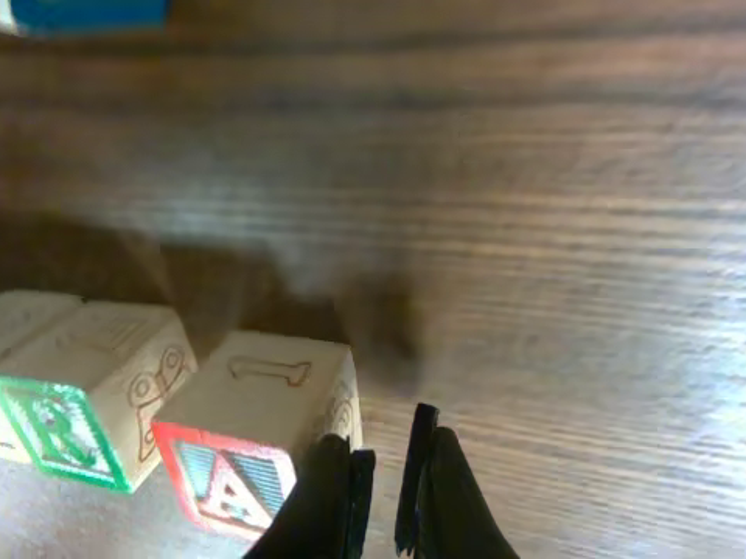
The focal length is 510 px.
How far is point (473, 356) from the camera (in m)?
0.10
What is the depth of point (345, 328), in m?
0.11
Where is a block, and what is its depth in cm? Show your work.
Pixel: (271, 396)
Endpoints: (177, 494), (345, 346)
Apparent size = sqrt((345 - 177)^2 + (494 - 346)^2) = 224 px
Real size: about 4.4 cm
Distance from the camera = focal length * real size / apparent size = 510 * 4.4 / 224 = 10.0 cm
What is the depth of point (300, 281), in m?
0.10
